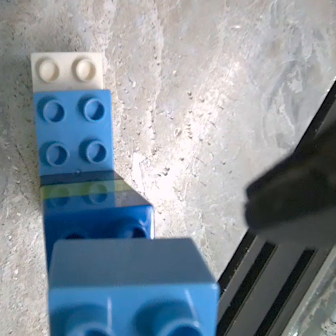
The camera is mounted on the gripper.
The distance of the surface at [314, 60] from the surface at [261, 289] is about 14.2 cm.
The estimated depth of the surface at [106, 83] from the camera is 21.2 cm.
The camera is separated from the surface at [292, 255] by 26.9 cm.
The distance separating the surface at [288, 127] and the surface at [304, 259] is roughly 8.6 cm.
